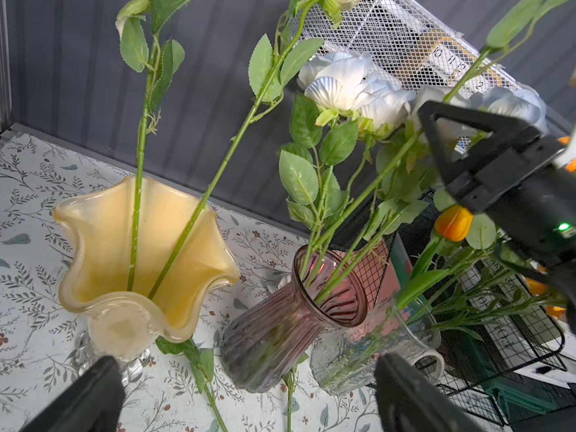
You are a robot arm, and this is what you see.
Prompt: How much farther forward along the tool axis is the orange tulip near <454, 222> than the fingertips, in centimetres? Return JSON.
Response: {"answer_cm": 24.2}

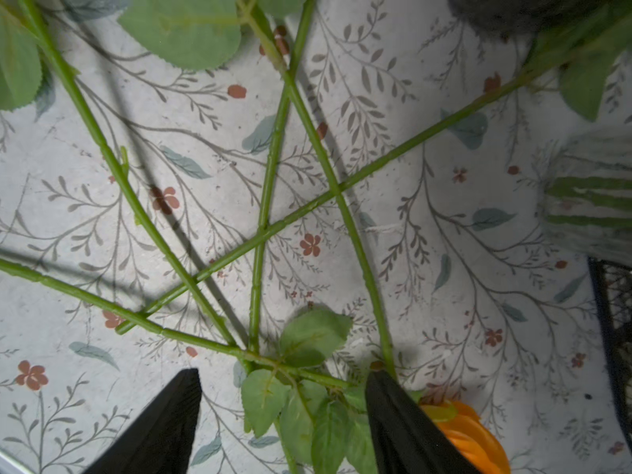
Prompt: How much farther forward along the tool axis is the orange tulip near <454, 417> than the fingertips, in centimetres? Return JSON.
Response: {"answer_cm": 5.0}

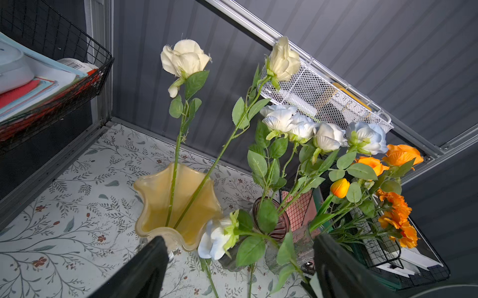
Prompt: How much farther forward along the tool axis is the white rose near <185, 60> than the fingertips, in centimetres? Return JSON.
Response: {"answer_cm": 24.3}

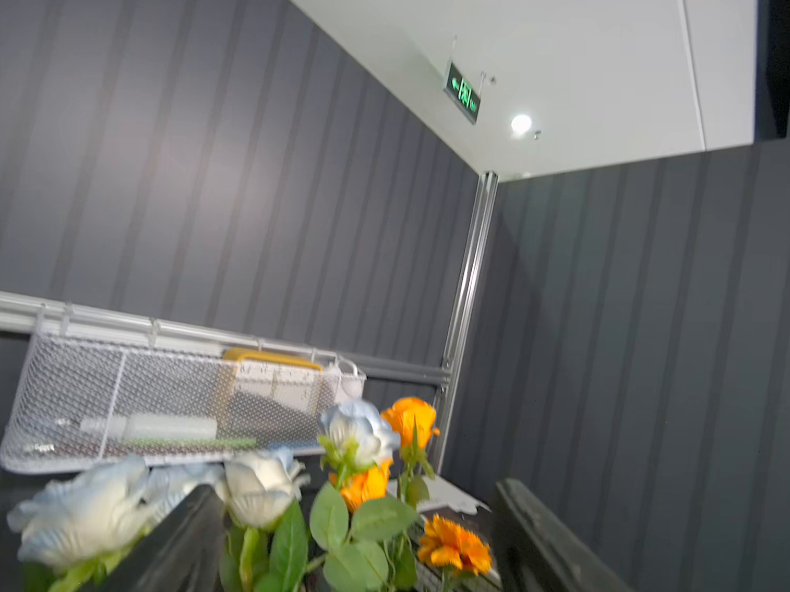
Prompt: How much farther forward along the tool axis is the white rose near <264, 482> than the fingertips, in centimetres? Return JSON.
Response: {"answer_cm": 12.8}

